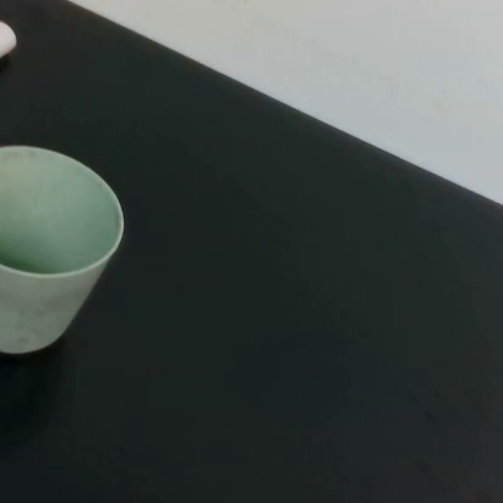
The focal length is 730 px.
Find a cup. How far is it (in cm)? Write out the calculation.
Location: (33, 221)
Endpoints: (28, 148), (43, 348)
Size in the image = √((43 - 28)² + (348 - 148)²) = 201 px
Actual size ≈ 10.6 cm
Distance from the camera = focal length · actual size / size in the image = 730 · 10.6 / 201 = 38.5 cm
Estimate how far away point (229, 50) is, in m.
0.636
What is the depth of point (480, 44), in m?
0.614
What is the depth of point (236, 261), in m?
0.511
